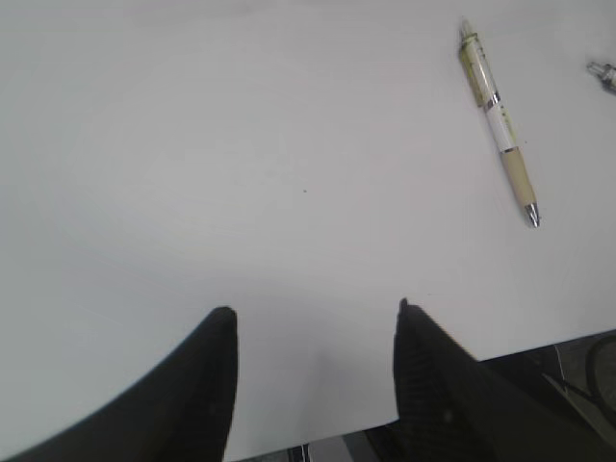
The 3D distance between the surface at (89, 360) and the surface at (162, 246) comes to 8 centimetres.
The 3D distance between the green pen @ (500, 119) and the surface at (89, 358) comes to 30 centimetres.
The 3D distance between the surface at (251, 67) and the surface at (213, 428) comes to 26 centimetres.
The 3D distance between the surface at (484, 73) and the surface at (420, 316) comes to 26 centimetres.
